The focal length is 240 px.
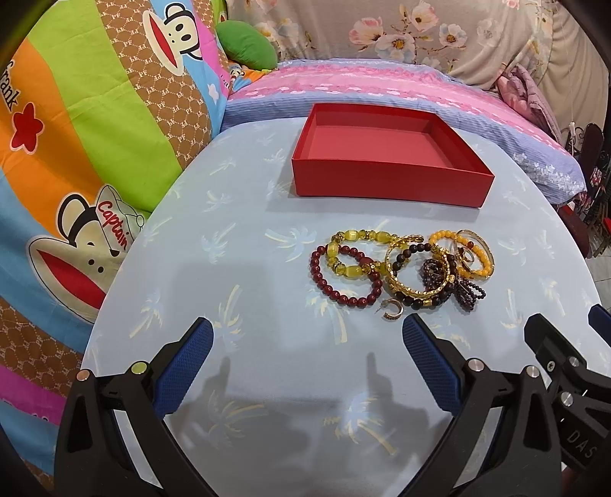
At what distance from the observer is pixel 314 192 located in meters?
0.265

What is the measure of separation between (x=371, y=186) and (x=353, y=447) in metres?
0.245

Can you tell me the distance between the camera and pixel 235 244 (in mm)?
233

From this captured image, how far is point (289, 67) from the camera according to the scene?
0.845 meters

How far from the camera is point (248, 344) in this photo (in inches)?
6.54

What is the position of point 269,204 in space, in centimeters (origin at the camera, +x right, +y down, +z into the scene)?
(-4.2, -5.1, 27.0)

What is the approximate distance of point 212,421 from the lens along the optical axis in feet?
0.411

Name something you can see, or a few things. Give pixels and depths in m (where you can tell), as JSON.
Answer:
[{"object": "dark brown bead bracelet", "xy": [420, 301]}, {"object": "gold bangle", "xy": [414, 268]}, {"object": "yellow bead bracelet", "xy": [355, 252]}, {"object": "bright cartoon-monkey cushion", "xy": [76, 145]}, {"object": "worktop", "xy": [236, 268], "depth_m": 0.214}, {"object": "red box", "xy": [389, 174], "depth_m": 0.231}]

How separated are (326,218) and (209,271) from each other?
0.132 metres

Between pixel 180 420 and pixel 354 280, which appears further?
pixel 354 280

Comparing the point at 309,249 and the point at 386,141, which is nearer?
the point at 309,249

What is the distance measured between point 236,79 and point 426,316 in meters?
0.820

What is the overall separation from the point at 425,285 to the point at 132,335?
27.8 cm

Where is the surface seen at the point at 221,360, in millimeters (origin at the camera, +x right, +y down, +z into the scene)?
(-65, 86, 158)

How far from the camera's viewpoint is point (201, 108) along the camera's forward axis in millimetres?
386

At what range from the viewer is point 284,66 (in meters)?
0.883

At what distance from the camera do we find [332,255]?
8.14 inches
